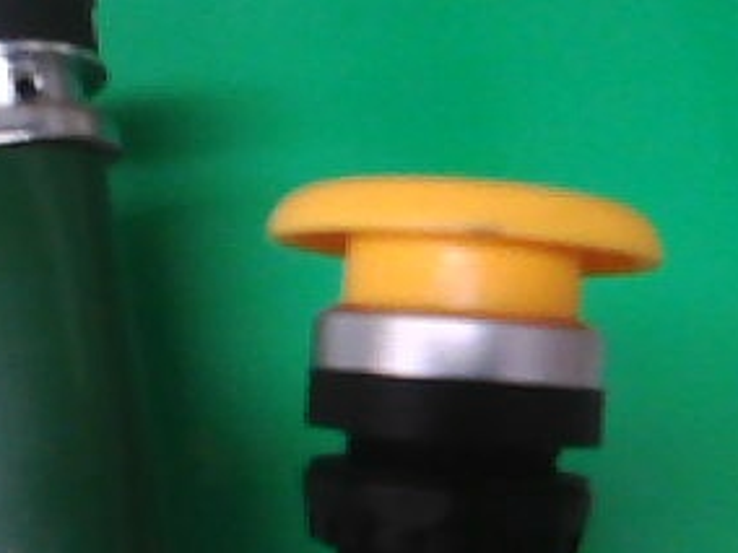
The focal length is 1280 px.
In camera coordinates, the button at [466, 398] has a depth of 11 centimeters.
In camera coordinates, point [661, 440] has a depth of 27 centimeters.
The image puts point [193, 525] at a depth of 24 centimeters.
The straight-line distance between point [201, 118] and the button at [466, 398] is 17 centimeters.
Of point [76, 468] and point [497, 79], the one sitting further away is point [497, 79].
Point [201, 118] lies at roughly 27 centimeters from the camera.
Point [547, 162] is at a depth of 28 centimeters.
The z-distance from the camera to point [593, 468] is 26 centimeters.
